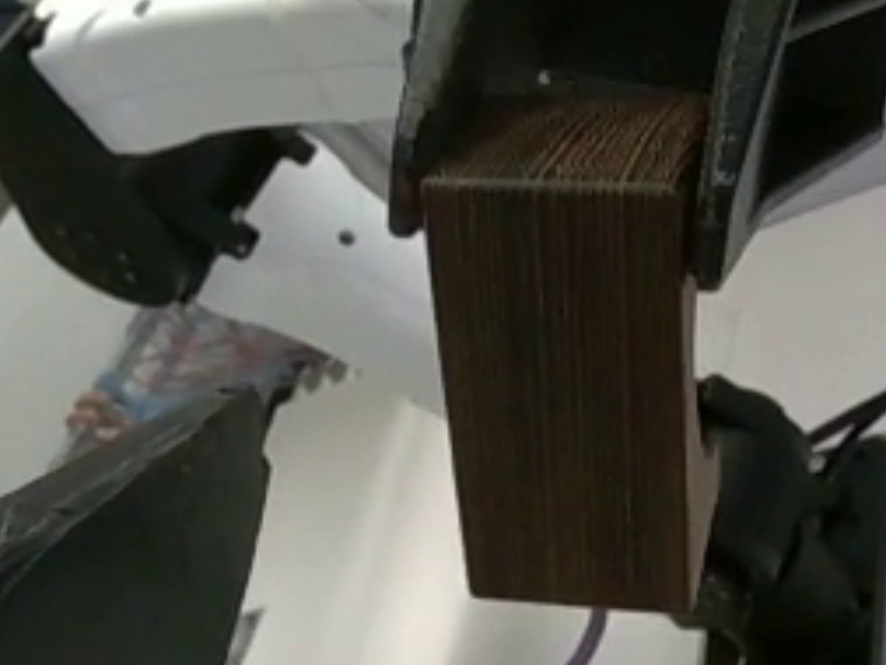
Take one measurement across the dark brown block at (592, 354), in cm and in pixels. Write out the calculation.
Physical size ≈ 2.9 cm
Opposite edges: (441, 357), (690, 353)
Apparent size = √((690 - 441)² + (357 - 353)²) = 249 px
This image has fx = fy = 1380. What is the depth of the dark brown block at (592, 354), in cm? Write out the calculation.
Distance = focal length × physical size / apparent size = 1380 × 2.9 / 249 = 16.1 cm
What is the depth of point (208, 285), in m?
0.507
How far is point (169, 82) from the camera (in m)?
0.427
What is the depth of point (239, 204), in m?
0.500
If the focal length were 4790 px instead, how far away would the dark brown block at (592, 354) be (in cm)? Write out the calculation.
Distance = focal length × physical size / apparent size = 4790 × 2.9 / 249 = 55.8 cm
